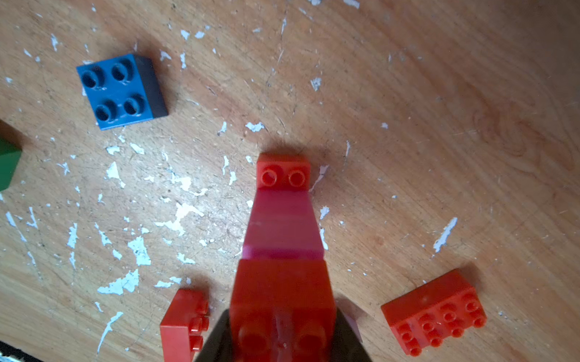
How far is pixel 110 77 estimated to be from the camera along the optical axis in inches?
4.82

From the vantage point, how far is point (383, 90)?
15.2 centimetres

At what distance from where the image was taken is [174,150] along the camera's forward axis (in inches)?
6.20

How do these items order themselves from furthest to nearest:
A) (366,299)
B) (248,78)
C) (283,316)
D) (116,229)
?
1. (366,299)
2. (116,229)
3. (248,78)
4. (283,316)

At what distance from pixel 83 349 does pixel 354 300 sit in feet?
0.770

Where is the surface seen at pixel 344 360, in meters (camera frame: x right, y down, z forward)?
(0.014, 0.044, 0.064)

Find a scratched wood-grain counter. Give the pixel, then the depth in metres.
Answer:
(469, 82), 0.152 metres

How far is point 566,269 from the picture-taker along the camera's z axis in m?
0.195

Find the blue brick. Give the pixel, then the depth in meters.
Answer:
(121, 90), 0.128 meters

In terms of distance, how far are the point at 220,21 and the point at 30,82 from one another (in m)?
0.121

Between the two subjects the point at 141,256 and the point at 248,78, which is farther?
the point at 141,256

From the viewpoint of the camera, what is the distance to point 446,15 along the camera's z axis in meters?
0.141

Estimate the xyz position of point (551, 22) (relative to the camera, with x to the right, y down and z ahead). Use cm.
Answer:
(14.9, -8.4, 14.5)

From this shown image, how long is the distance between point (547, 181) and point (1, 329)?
1.421 ft

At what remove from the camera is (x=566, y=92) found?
0.156 metres

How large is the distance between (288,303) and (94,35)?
0.172m

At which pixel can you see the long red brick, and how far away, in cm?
(435, 311), 17.9 cm

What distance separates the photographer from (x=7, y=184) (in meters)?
0.157

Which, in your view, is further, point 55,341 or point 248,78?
point 55,341

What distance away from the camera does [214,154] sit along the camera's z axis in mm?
159
